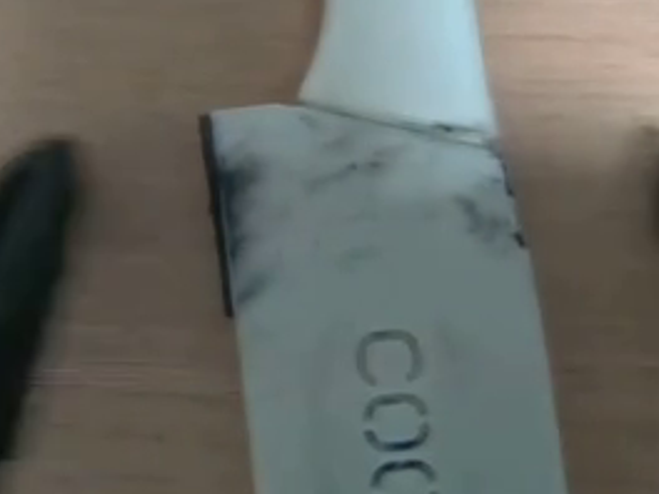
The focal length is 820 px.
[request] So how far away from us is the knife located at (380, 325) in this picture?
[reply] It's roughly 12.4 cm from the lens.
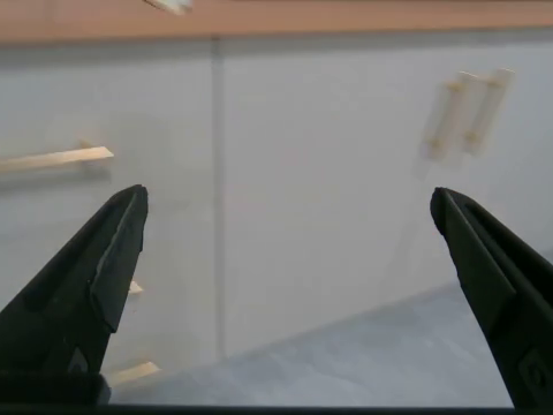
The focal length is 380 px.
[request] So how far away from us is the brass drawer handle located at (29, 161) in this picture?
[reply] It's roughly 40.9 cm from the lens.
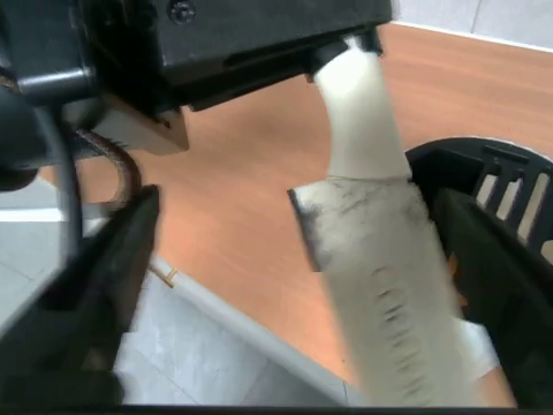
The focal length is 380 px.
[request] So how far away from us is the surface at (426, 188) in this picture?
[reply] It's roughly 29.9 cm from the lens.
